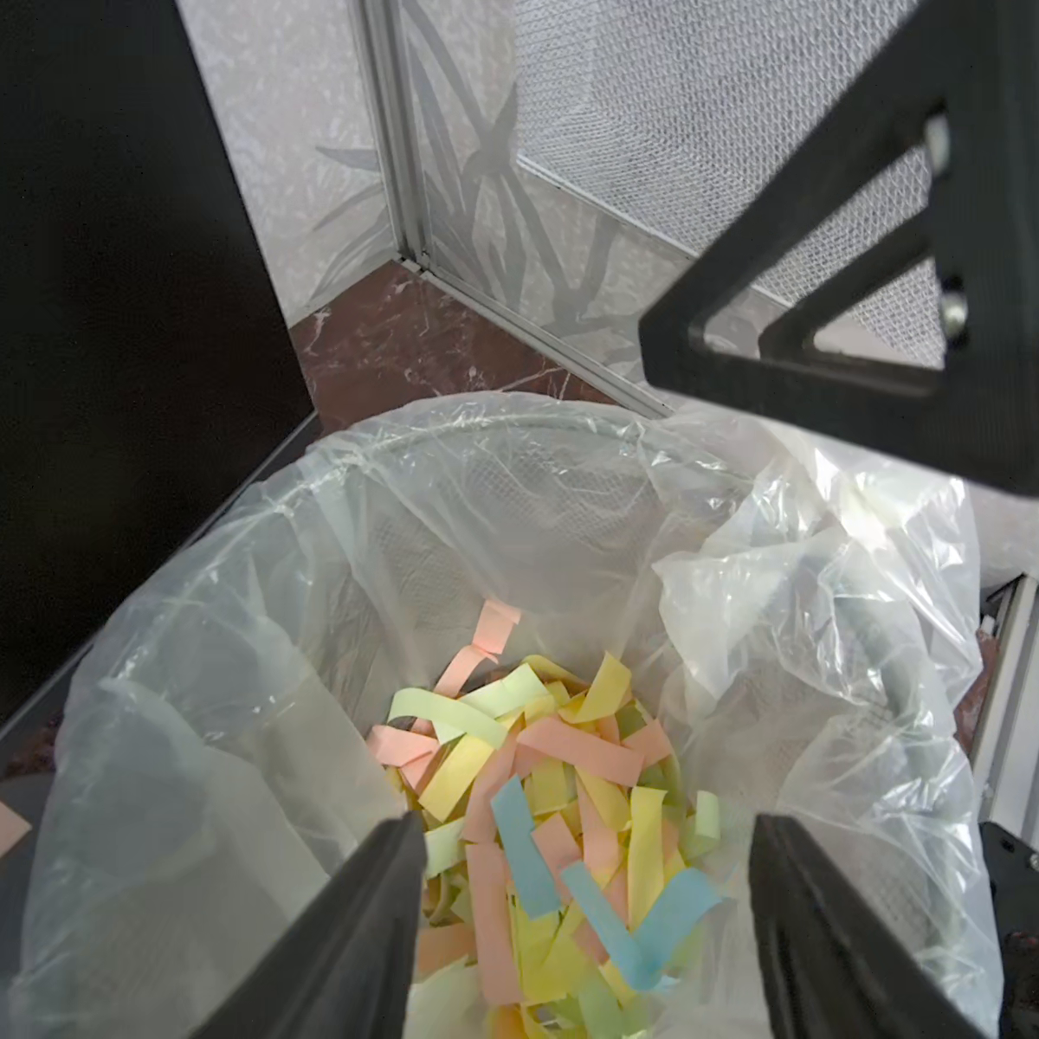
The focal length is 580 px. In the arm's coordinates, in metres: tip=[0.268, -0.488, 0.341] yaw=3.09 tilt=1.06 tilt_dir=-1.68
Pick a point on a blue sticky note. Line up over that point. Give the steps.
Blue sticky note: pixel (511, 809)
Where the gripper would land: (537, 906)
Offset right in the picture ≈ -0.016 m
Offset up in the picture ≈ 0.042 m
Picture right, in the arm's axes = (cos(yaw), sin(yaw)) = (cos(3.09), sin(3.09)) = (-0.999, 0.052)
Picture up, in the arm's axes = (-sin(yaw), cos(yaw)) = (-0.052, -0.999)
Move = offset right · picture right + offset up · picture up = -0.016 · (-0.999, 0.052) + 0.042 · (-0.052, -0.999) = (0.014, -0.043) m
Target = tip + move = (0.268, -0.488) + (0.014, -0.043) = (0.282, -0.531) m
Length of the move = √(0.014² + (-0.043)²) = 0.045 m
Lined up before the move (within 0.02 m)? 0.045 ≥ 0.02, so no
